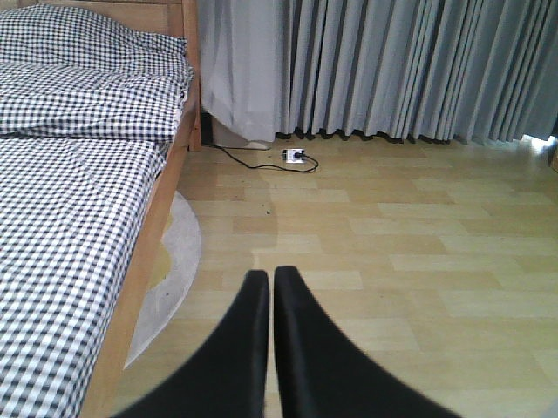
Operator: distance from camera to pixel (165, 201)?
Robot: About 130.8 cm from the camera.
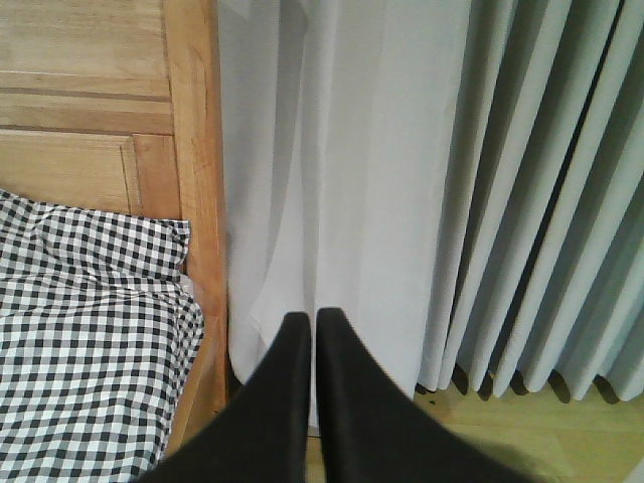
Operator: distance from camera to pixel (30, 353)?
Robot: About 63.5 cm from the camera.
